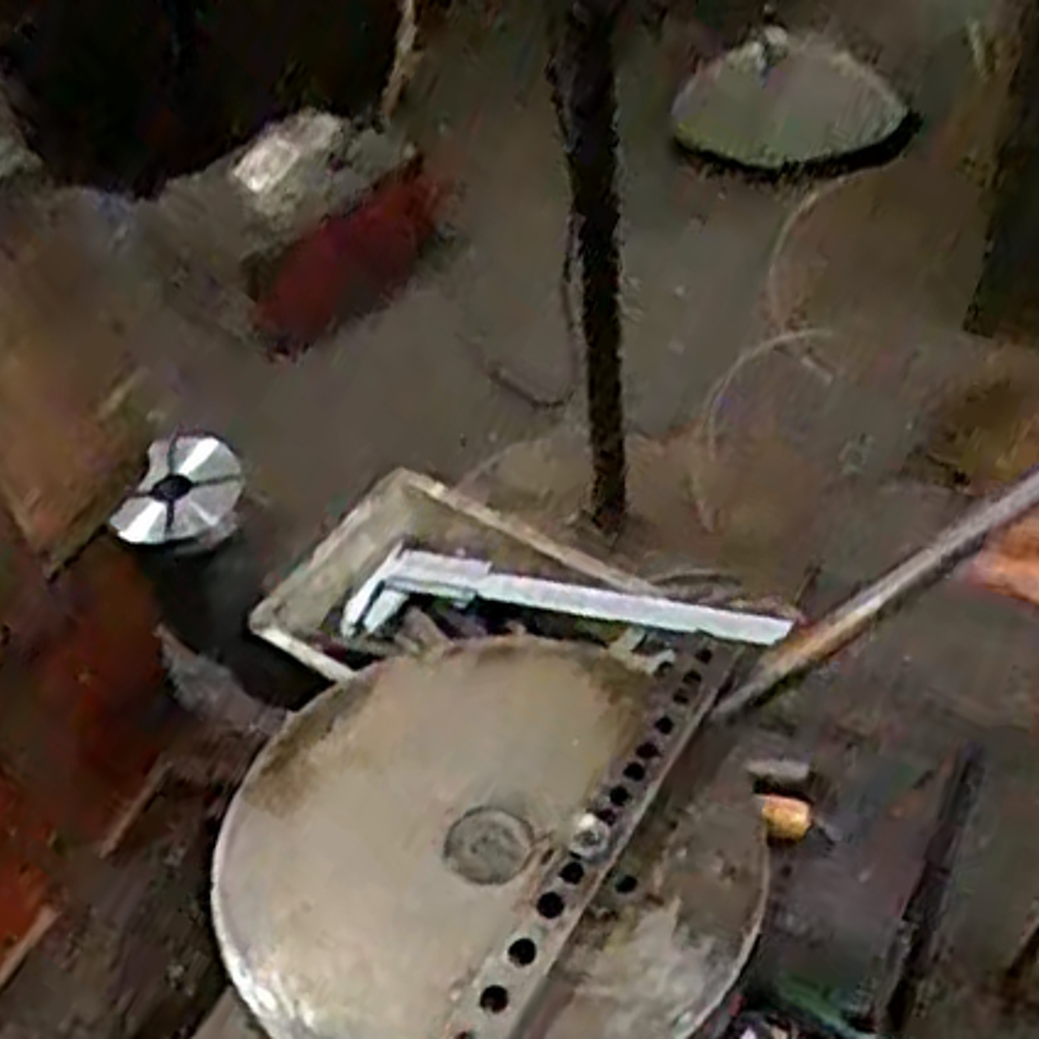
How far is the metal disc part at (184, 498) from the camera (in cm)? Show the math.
Endpoints: (109, 517), (235, 517)
Real span ≈ 6.2 cm
Span in pixels = 235 - 109 = 126 px
Focal length ≈ 1480 px
Distance from the camera = focal length · real span / span in pixels = 1480 · 6.2 / 126 = 72.8 cm
